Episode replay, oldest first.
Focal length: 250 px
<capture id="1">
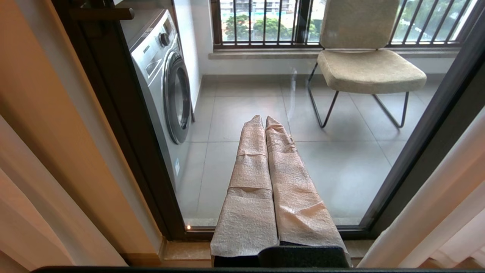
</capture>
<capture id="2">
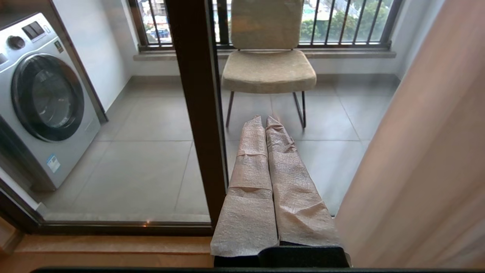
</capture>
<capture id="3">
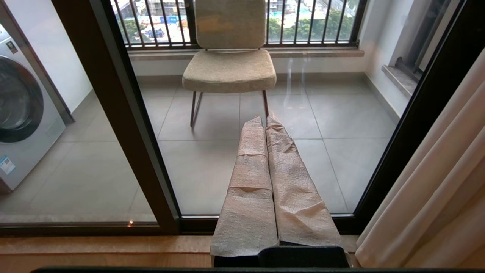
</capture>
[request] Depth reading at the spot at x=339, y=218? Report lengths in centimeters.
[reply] Roughly 108 cm from the viewpoint.
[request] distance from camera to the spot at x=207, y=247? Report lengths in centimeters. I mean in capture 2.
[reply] Close to 114 cm.
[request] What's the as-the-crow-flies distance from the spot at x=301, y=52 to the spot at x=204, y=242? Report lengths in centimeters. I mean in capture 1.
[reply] Just about 148 cm.
